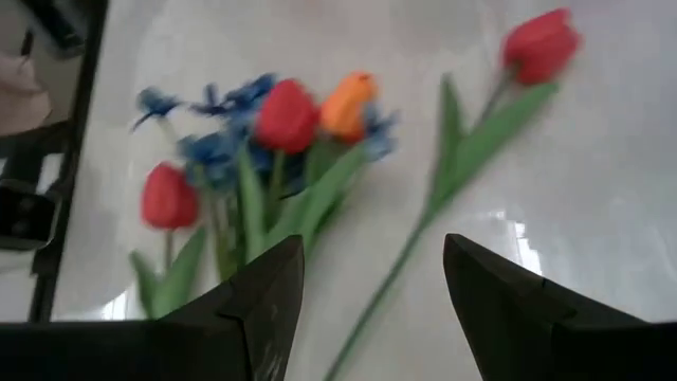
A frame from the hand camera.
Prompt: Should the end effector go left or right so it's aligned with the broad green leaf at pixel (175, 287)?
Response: Left.

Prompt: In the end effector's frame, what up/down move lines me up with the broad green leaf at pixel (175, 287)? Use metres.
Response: Down: 0.080 metres.

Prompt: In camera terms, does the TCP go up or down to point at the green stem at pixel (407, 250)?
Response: Down.

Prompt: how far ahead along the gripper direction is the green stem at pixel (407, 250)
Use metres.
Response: 0.087 metres.

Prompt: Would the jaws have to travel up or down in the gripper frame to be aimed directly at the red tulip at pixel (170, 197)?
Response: Down.

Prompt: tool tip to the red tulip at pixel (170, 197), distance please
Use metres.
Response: 0.171 metres.

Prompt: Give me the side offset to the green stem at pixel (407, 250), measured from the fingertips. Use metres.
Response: Right: 0.029 metres.

